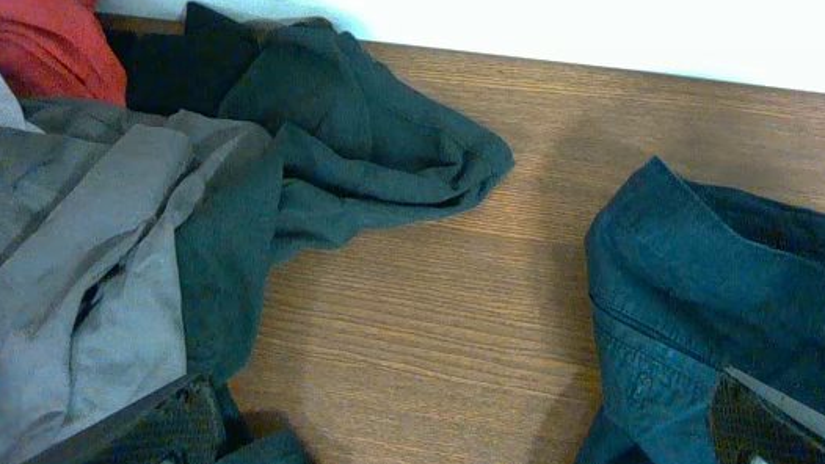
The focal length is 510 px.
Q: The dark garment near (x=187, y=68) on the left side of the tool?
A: yes
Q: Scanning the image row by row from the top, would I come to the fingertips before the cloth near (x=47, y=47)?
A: no
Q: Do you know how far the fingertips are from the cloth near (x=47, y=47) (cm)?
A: 43.4 cm
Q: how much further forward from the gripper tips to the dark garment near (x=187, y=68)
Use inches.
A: 12.6 in
